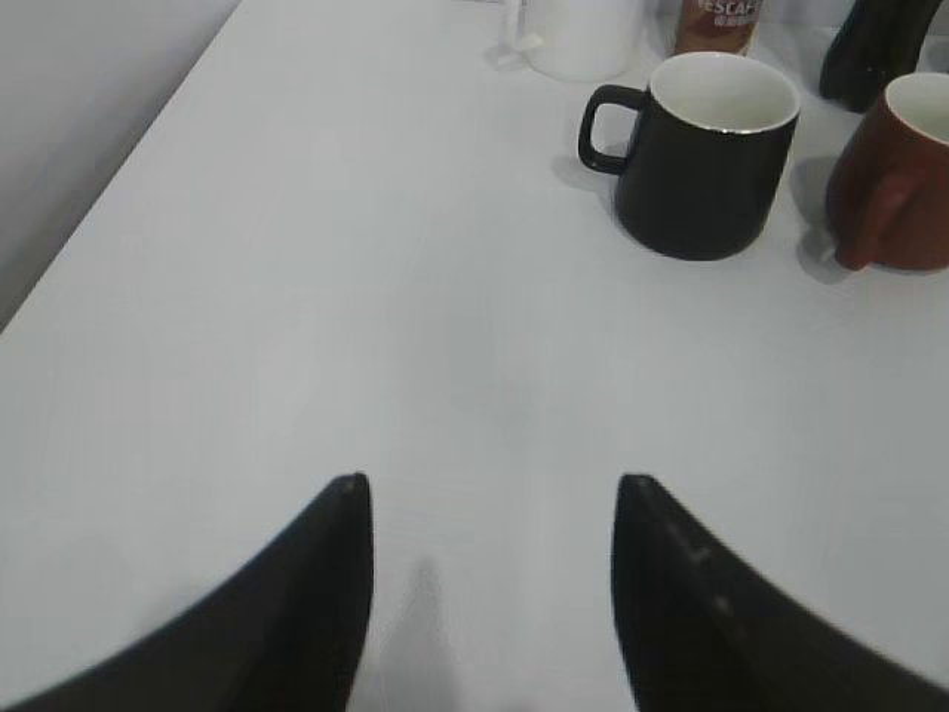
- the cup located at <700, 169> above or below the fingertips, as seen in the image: above
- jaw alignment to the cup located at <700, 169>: 0.115m to the right and 0.014m up
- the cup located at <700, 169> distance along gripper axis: 0.291m
